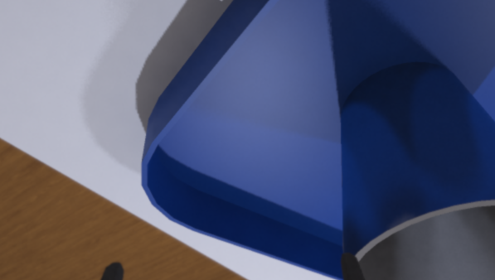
Q: What's the camera depth reading for the cup at (434,170)? Answer in cm. Round it. Tell me briefly.
A: Approximately 16 cm.
Q: How far is the tray at (356,28) from where the picture was taken? Answer in cm. Round it. Tell me briefly.
A: Approximately 20 cm.
Q: Determine whether the spot at pixel (388,174) is positioned at a distance of less than 20 cm from the camera. (Y/N)
A: Y
Q: How far apart, point to point, are the spot at pixel (263,60) and the cup at (434,170)? Answer in cm. Round it. Tell me briefly.
A: My estimate is 9 cm.
Q: is the spot at pixel (471,273) closer than 10 cm to the camera
(Y/N)
A: N
Q: Tell me how far into the scene the spot at pixel (263,60) sits, measured from the camera. Answer in cm. Round it. Tell me briefly.
A: The camera is 21 cm from the spot at pixel (263,60).
